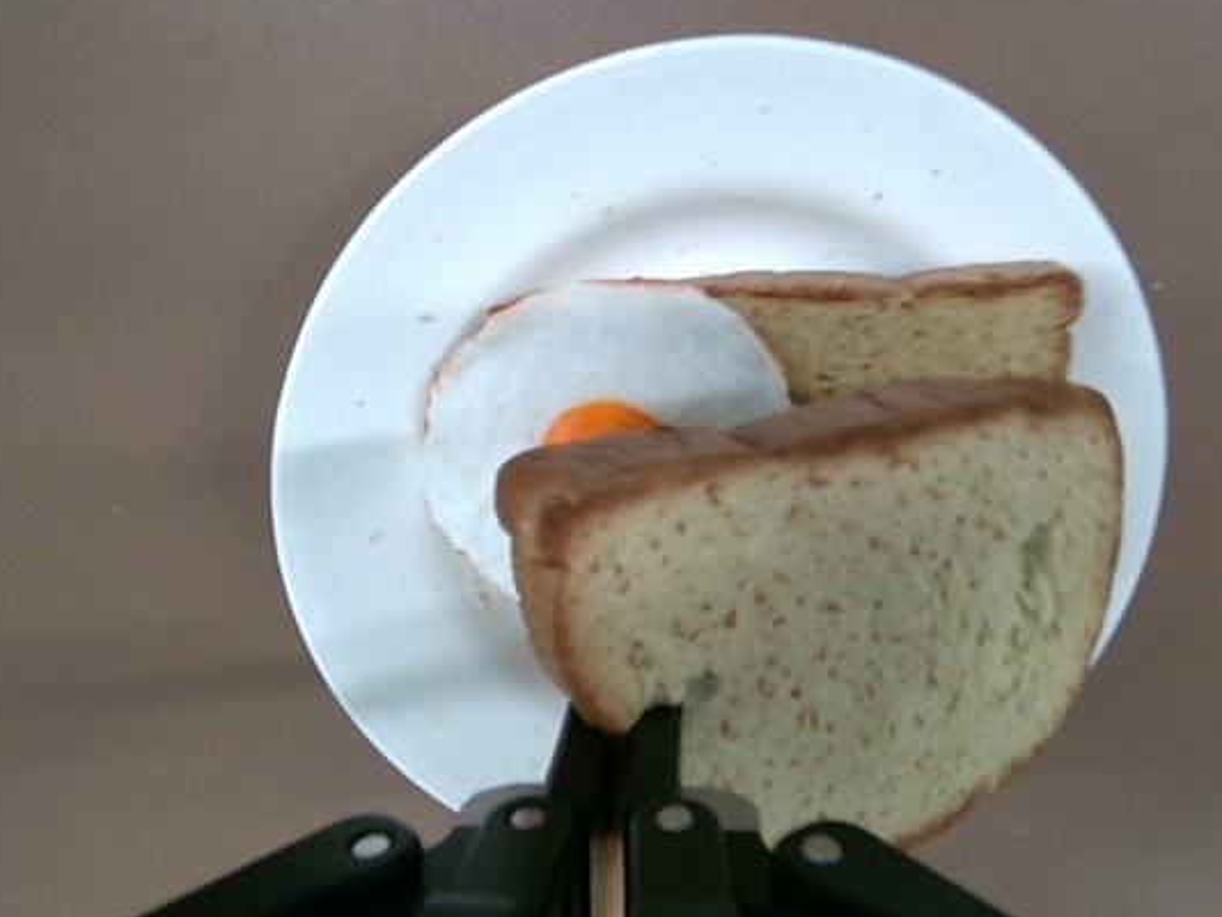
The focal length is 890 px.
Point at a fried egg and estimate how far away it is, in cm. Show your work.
Pixel: (585, 358)
Edge pixels: (429, 504), (720, 304)
Span in pixels = √((720 - 429)² + (504 - 304)²) = 353 px
True span ≈ 8.9 cm
Depth = focal length · true span / span in pixels = 890 · 8.9 / 353 = 22.4 cm
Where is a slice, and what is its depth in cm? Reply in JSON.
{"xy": [860, 581], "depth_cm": 16.5}
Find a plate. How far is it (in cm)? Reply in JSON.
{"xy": [709, 152], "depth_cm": 20.4}
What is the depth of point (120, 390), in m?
0.229
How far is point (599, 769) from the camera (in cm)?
13.8
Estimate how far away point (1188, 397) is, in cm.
26.6
